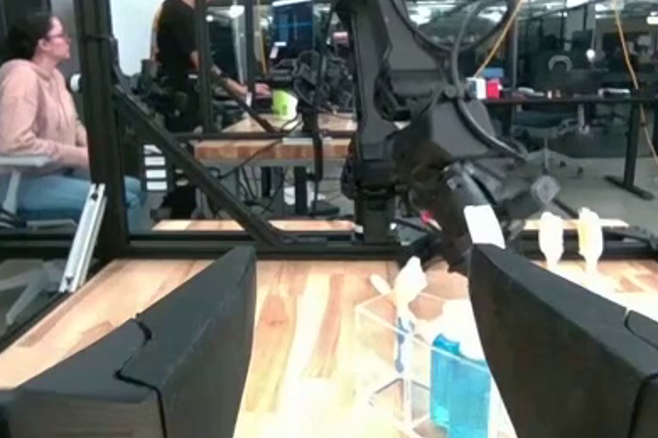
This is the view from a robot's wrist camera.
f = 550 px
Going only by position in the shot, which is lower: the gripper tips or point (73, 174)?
The gripper tips.
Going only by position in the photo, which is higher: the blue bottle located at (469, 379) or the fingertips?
The fingertips.
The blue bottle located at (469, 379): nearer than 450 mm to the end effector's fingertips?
Yes.
